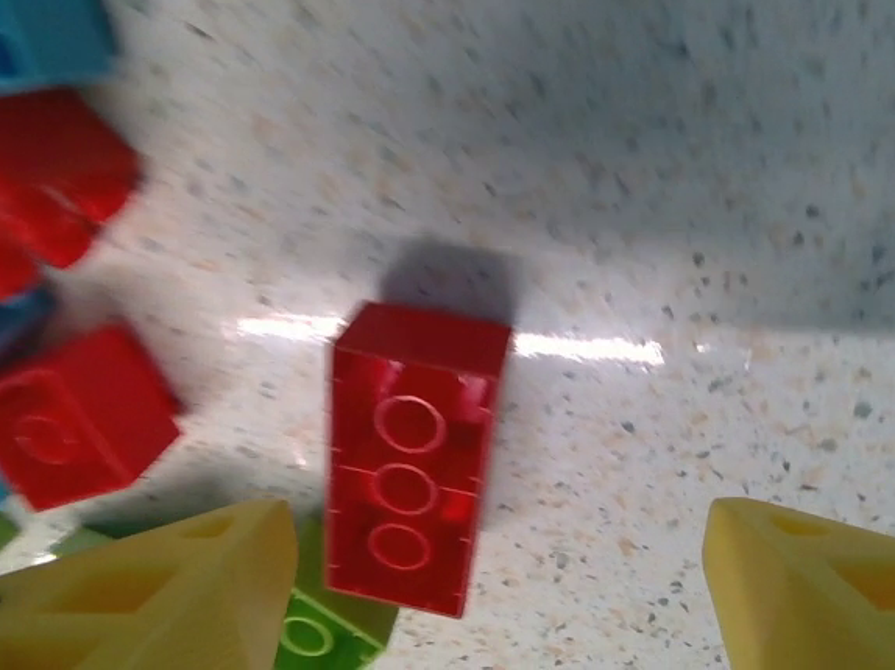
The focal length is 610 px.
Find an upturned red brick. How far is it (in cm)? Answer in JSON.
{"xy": [412, 452], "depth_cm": 12.2}
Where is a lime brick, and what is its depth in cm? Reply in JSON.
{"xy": [323, 631], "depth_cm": 14.4}
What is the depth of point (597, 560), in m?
0.150
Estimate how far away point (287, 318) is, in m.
0.136
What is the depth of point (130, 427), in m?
0.134
